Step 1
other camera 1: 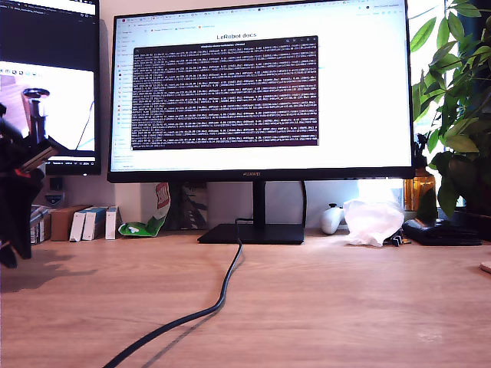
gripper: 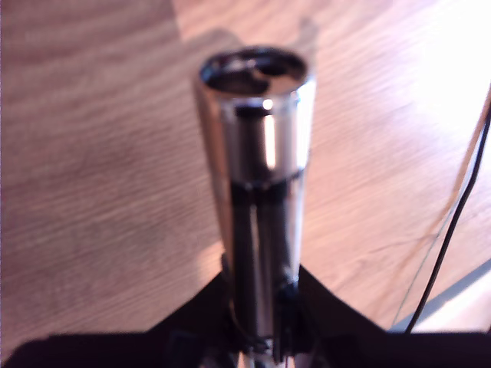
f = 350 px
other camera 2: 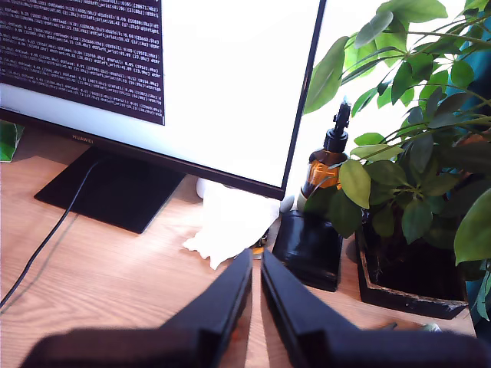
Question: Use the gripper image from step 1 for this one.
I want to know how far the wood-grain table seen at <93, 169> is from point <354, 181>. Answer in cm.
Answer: Roughly 13.4 cm.

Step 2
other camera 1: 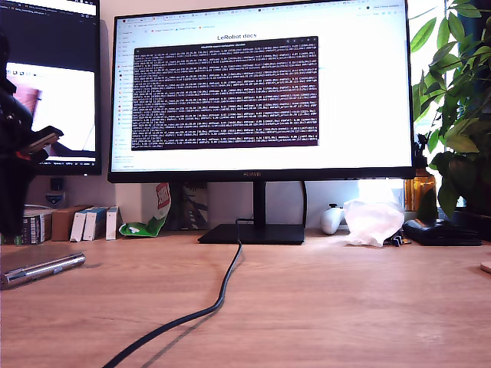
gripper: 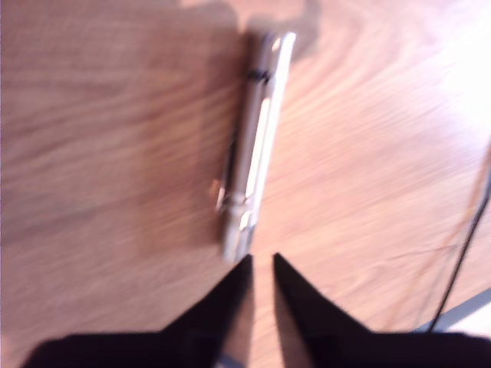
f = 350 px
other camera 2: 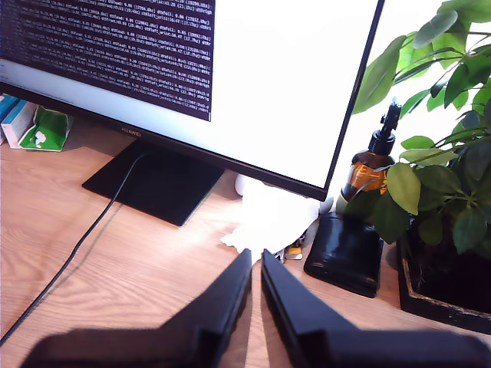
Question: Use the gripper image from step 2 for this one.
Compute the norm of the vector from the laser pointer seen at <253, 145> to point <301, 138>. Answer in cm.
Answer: Roughly 3.1 cm.

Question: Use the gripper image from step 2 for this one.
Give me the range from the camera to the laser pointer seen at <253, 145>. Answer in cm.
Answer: Roughly 16.2 cm.

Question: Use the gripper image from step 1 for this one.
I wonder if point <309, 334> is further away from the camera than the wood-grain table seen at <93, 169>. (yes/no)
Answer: No.

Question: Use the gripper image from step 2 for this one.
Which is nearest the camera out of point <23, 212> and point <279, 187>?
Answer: Point <23, 212>.

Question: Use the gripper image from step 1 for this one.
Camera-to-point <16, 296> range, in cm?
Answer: Roughly 12.1 cm.

